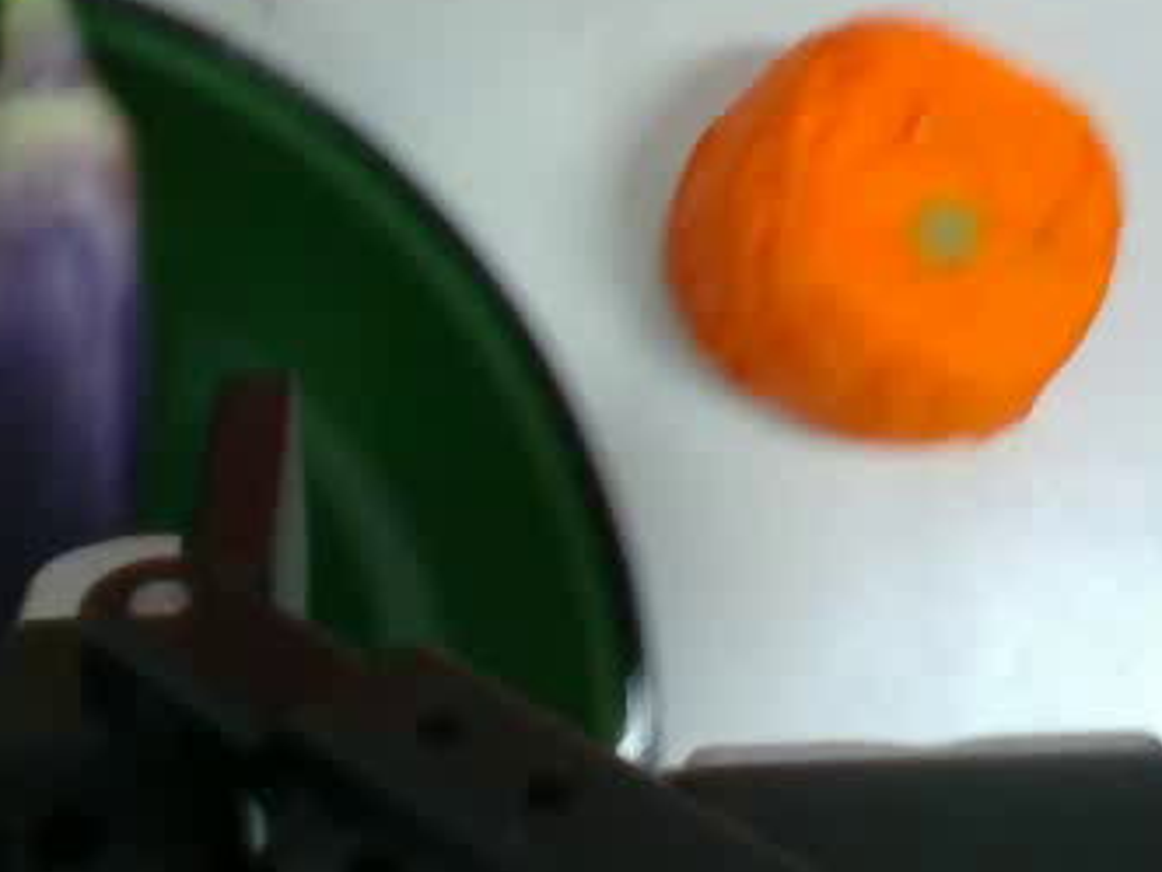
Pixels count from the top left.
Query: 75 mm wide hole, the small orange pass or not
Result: Yes
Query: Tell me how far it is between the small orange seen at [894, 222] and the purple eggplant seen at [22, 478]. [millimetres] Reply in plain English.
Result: Estimated: 117 mm.
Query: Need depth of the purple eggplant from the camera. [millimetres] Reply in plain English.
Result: Maybe 267 mm.
